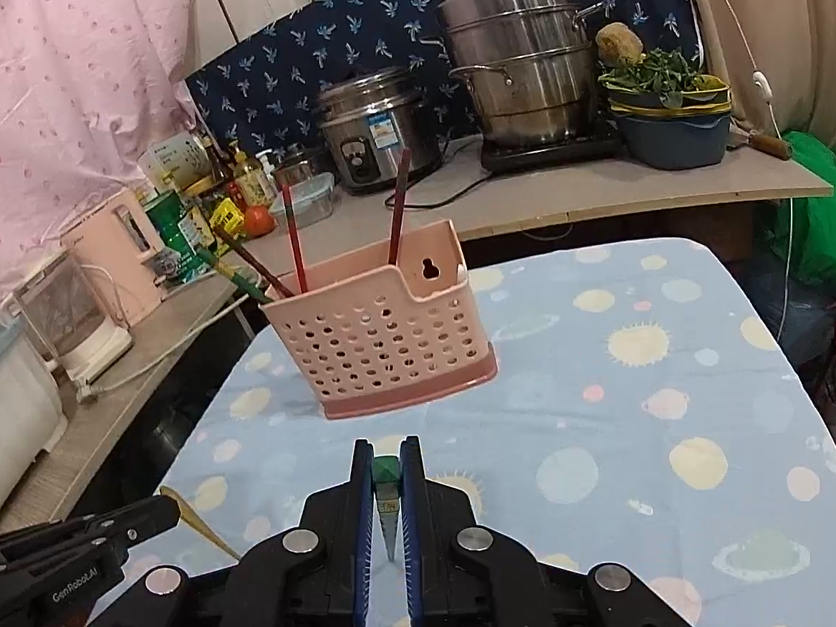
1. If a spotlight crossed the photo starting at the left edge, would it light the blue dotted cloth at (642,427) before or after lighting the centre?
after
2. Is the blue dotted cloth at (642,427) more or less of a hazard to an arm working on the left side of the view than to one on the right?
less
